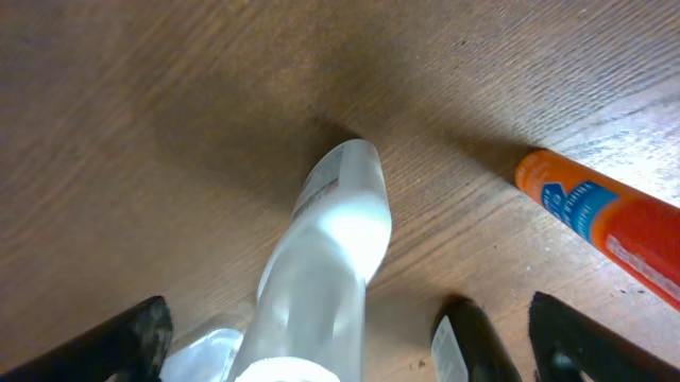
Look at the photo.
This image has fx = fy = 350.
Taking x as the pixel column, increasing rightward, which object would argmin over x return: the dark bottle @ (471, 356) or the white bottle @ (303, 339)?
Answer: The white bottle.
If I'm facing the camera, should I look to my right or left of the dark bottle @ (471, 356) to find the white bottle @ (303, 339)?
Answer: Right.
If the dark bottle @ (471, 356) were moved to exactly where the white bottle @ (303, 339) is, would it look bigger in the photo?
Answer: Yes.
